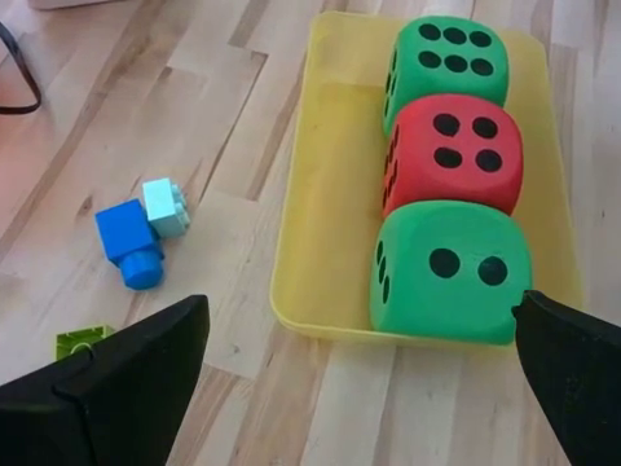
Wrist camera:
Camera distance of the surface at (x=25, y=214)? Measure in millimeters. about 331 mm
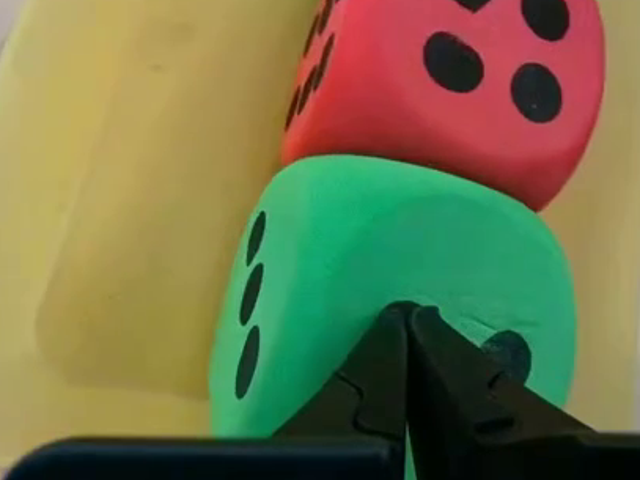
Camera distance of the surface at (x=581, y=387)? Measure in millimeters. about 214 mm
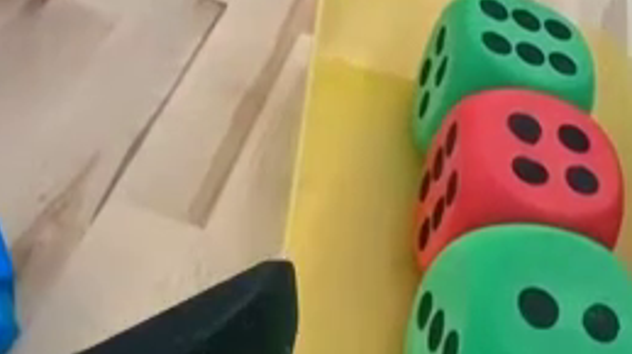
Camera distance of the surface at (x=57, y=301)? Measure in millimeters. about 351 mm
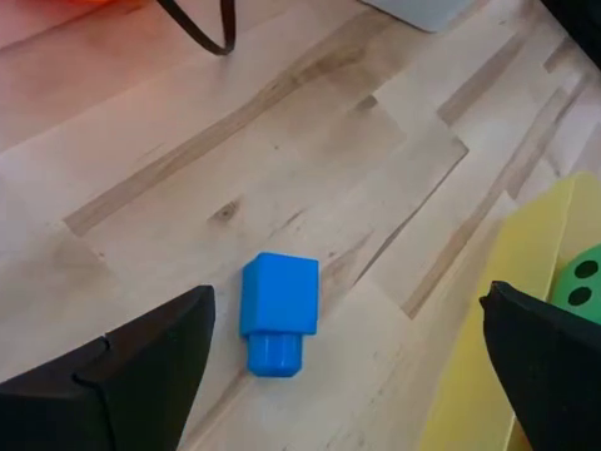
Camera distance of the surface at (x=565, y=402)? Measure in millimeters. about 73 mm
